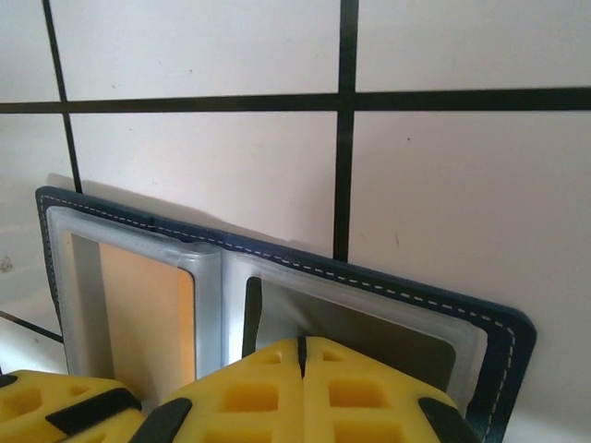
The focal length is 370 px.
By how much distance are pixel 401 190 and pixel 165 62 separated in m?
0.072

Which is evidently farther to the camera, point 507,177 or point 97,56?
point 97,56

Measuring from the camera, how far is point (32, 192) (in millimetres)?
144

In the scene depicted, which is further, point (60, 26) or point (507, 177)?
point (60, 26)

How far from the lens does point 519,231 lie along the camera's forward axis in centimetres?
7.1

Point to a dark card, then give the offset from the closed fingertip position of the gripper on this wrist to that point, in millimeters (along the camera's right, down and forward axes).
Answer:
[369,323], offset (16, -11, -7)

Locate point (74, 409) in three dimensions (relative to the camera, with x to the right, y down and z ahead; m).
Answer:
(-0.067, 0.056, 0.109)

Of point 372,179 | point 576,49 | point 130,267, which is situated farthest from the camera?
point 130,267

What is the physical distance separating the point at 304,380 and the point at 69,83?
0.118m

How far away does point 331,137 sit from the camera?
0.083m

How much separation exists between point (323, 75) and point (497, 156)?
4.0 centimetres

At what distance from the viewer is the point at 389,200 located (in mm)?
81

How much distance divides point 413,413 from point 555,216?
44 mm

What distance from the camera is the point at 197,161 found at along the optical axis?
0.336 feet

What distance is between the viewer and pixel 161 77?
0.330ft

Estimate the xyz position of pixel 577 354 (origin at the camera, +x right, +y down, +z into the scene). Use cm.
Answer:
(5.6, 2.6, 7.1)

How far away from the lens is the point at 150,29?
0.098m

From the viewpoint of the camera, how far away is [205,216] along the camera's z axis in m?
0.106
